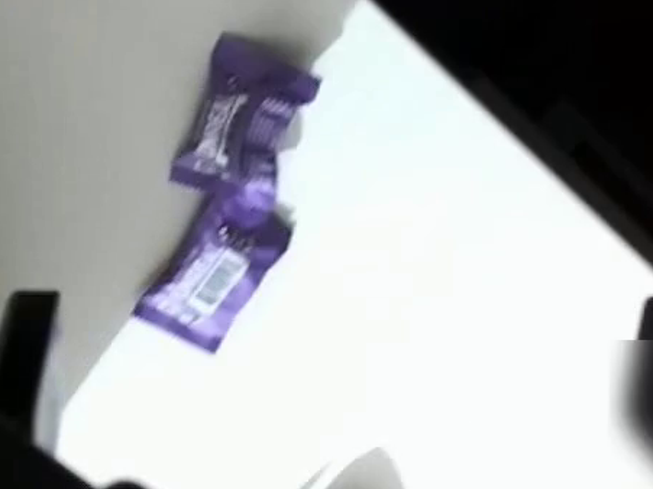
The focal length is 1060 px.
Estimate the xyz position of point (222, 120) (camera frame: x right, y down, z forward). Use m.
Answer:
(-0.045, -0.053, 0.452)

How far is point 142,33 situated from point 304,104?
0.077m

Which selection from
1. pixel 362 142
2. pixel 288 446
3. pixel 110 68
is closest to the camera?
pixel 110 68

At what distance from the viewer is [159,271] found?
49.0 centimetres

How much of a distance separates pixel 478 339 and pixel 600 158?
25.8 centimetres

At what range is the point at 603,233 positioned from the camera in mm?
565

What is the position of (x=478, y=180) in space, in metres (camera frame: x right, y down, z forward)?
(0.070, -0.031, 0.527)

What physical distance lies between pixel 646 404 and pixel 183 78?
12.69 inches

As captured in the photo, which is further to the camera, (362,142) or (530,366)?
(530,366)

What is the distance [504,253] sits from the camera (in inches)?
21.68

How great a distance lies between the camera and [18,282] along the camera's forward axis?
18.47 inches

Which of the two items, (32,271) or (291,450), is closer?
(32,271)

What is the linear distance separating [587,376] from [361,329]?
0.138m

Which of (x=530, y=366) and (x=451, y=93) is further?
(x=530, y=366)

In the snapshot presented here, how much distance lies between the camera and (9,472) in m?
0.104

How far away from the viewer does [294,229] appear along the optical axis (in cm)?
50.4

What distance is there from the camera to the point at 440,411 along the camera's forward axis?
0.582 meters

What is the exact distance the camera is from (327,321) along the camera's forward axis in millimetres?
533

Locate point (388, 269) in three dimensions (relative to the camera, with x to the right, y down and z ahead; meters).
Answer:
(0.029, 0.012, 0.532)

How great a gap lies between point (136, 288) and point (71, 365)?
0.164ft

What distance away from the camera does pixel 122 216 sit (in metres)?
0.471

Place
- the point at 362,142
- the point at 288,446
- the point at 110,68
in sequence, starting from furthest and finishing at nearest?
the point at 288,446, the point at 362,142, the point at 110,68
